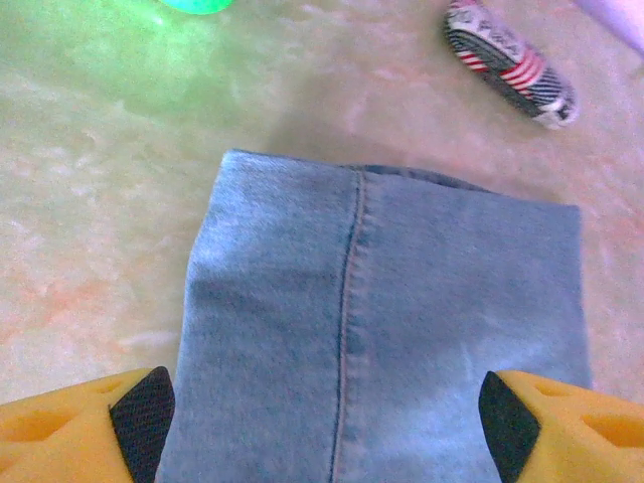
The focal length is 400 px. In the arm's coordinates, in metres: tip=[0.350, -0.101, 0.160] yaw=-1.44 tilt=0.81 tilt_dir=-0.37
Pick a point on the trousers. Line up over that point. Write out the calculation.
Trousers: at (382, 333)
Where the gripper would land: (228, 337)
Error right in the image ≈ 0.081 m
Error up in the image ≈ 0.002 m
Image right, in the arm's axes = (cos(yaw), sin(yaw)) = (cos(-1.44), sin(-1.44)) = (0.130, -0.991)
Image up, in the arm's axes = (-sin(yaw), cos(yaw)) = (0.991, 0.130)
Move = error right × image right + error up × image up = 0.081 × (0.130, -0.991) + 0.002 × (0.991, 0.130) = (0.013, -0.080) m
New position = tip + move = (0.350, -0.101) + (0.013, -0.080) = (0.363, -0.181) m
Length of the move = √(0.013² + (-0.080)²) = 0.081 m
Lined up already (within 0.02 m)? 0.081 ≥ 0.02, so no
